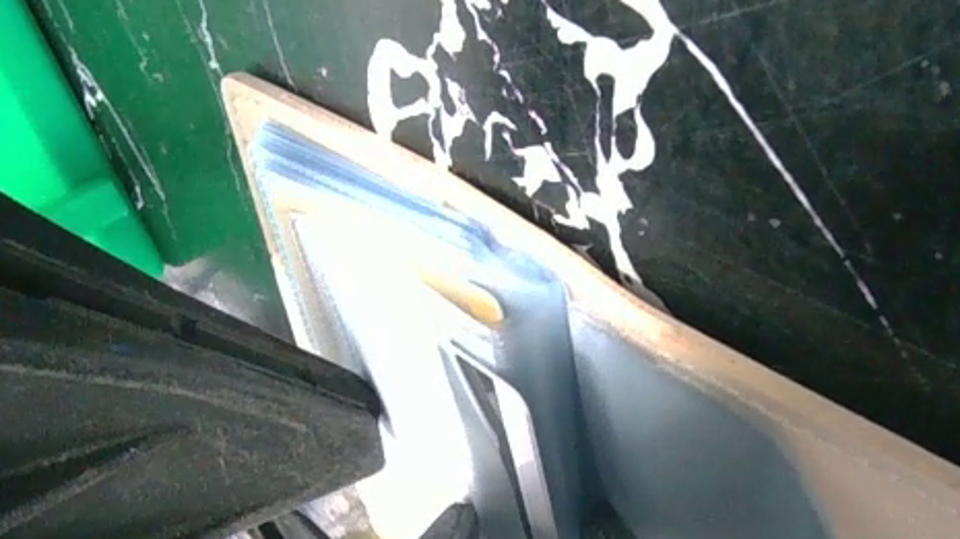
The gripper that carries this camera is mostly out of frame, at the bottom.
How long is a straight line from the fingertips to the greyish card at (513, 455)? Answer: About 1.8 centimeters
